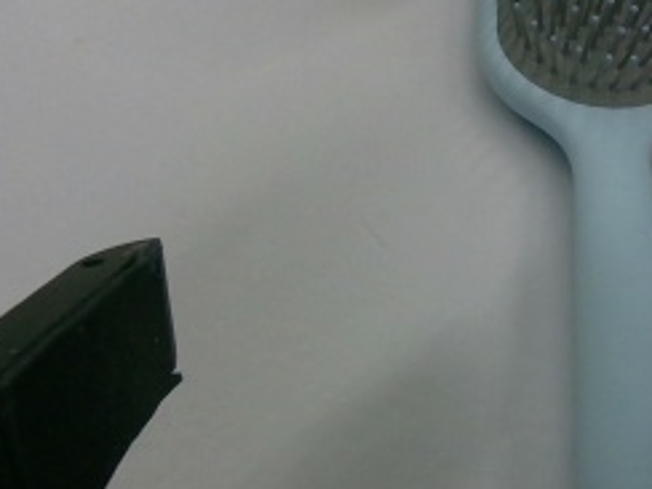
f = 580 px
<question>How much distance separates the camera from the spot at pixel (495, 86)? Round it.</question>
<answer>0.17 metres.</answer>
<question>Is the hairbrush handle located at (634, 338) nearer to the point the photo was taken from than the spot at pixel (474, 161)? Write 1 for yes and 0 for no.</question>
<answer>1</answer>
<question>How do the spot at pixel (263, 14) and the spot at pixel (615, 372) compare, which is closer to the camera?</question>
<answer>The spot at pixel (615, 372).</answer>
<question>How far is the spot at pixel (615, 89) from where the picture was taken? Round it.</question>
<answer>0.16 metres.</answer>
<question>Along the viewing direction, how far away is the spot at pixel (156, 137)? Round it.</question>
<answer>0.20 metres.</answer>
<question>How far is the spot at pixel (543, 402) from me, looking through this camera? Round it.</question>
<answer>0.14 metres.</answer>
